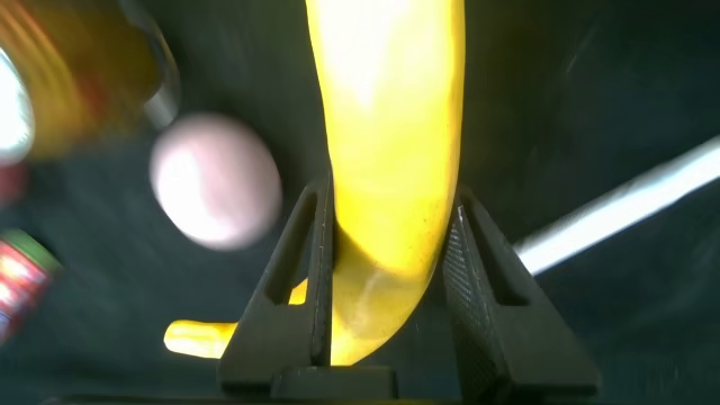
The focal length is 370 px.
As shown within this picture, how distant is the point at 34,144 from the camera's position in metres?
0.152

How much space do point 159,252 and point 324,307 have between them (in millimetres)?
236

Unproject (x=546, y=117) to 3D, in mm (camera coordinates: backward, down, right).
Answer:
(-185, -45, 96)

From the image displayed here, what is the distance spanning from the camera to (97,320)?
309 millimetres

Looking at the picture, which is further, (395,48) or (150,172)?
(150,172)

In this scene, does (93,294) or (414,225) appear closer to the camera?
(414,225)

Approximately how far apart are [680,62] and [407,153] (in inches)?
6.59

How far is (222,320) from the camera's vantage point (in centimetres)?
28.3

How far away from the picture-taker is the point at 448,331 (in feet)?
0.815

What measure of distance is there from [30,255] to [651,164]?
412 mm

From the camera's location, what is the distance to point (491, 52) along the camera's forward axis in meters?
0.179

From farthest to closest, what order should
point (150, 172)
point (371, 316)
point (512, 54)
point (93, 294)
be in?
point (93, 294), point (150, 172), point (512, 54), point (371, 316)

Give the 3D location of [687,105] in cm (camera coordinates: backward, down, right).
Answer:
(-17.2, -4.8, 15.7)

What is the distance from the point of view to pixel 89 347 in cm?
32.5

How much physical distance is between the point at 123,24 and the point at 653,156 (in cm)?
27.6

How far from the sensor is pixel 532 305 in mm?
77

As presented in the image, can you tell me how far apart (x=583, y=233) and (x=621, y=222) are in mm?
19

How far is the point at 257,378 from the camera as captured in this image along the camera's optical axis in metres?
0.062

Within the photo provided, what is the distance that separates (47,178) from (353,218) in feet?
0.901

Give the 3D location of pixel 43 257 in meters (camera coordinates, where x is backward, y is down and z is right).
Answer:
(-0.279, 0.039, -0.243)

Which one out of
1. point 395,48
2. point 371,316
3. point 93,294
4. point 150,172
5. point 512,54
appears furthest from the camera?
point 93,294

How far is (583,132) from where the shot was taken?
185mm

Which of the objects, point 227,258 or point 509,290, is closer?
point 509,290
